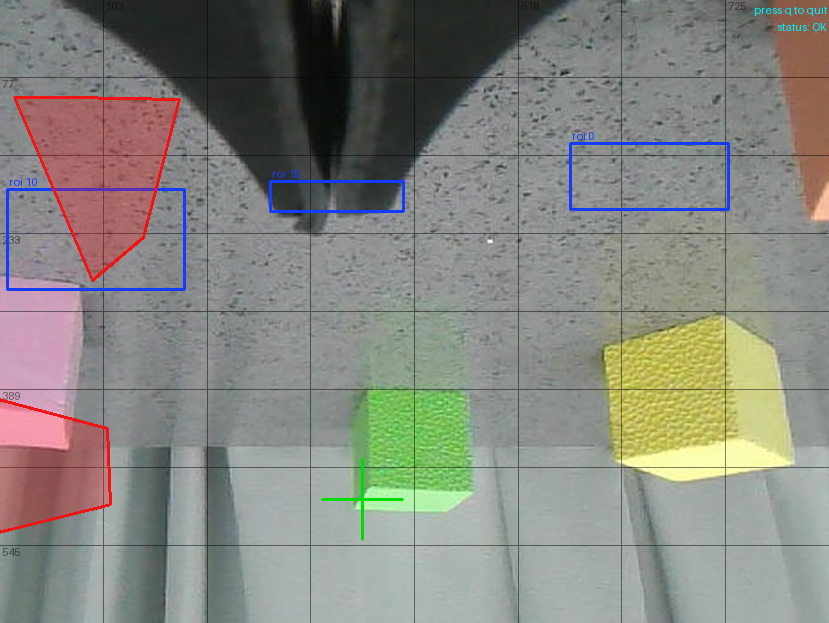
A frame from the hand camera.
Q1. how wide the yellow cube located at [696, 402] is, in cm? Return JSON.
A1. {"value_cm": 8.5}

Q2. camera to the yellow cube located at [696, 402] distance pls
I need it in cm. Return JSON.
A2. {"value_cm": 40.4}

